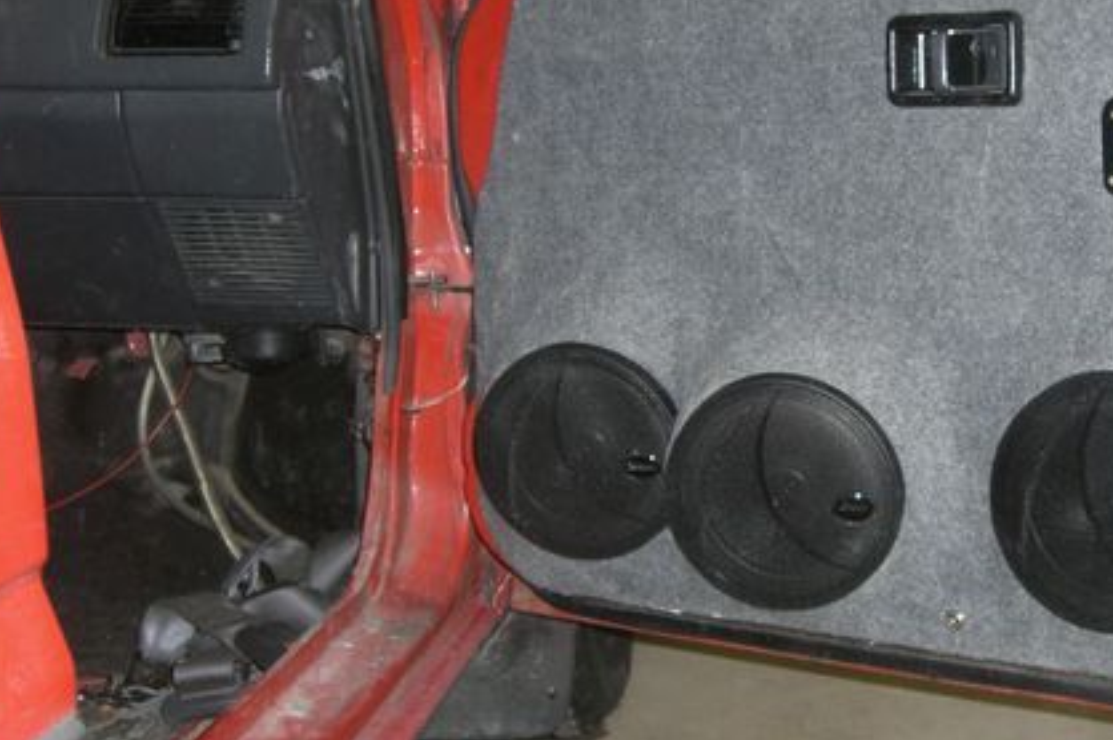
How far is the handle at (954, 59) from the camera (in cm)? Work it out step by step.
Endpoints: (885, 59), (1023, 59)
Physical size ~ 9.8 cm
Size in the image = 1023 - 885 = 138 px
Focal length ~ 1870 px
Distance = focal length * physical size / size in the image = 1870 * 9.8 / 138 = 132.8 cm
